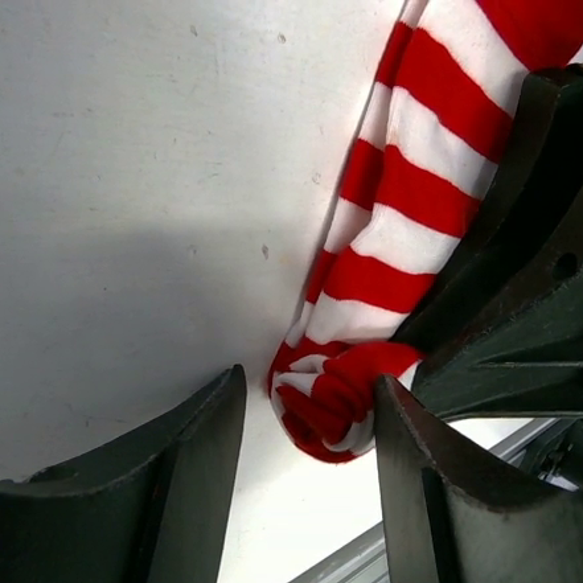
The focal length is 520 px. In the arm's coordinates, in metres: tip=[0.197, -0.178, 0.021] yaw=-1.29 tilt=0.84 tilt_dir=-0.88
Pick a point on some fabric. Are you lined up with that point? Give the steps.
Fabric: at (458, 58)
Where the gripper would land if lowered straight down: (285, 367)
Offset right in the image: about 0.062 m
Offset up in the image: about 0.080 m
Image right, in the arm's axes = (cos(yaw), sin(yaw)) = (cos(-1.29), sin(-1.29)) = (0.277, -0.961)
Image up, in the arm's axes = (-sin(yaw), cos(yaw)) = (0.961, 0.277)
Move = offset right * image right + offset up * image up = 0.062 * (0.277, -0.961) + 0.080 * (0.961, 0.277) = (0.094, -0.037) m
Goal = tip + move = (0.197, -0.178) + (0.094, -0.037) = (0.291, -0.215) m
Distance to move = sqrt(0.094^2 + (-0.037)^2) = 0.101 m
Lined up (within 0.02 m)? 0.101 >= 0.02, so no
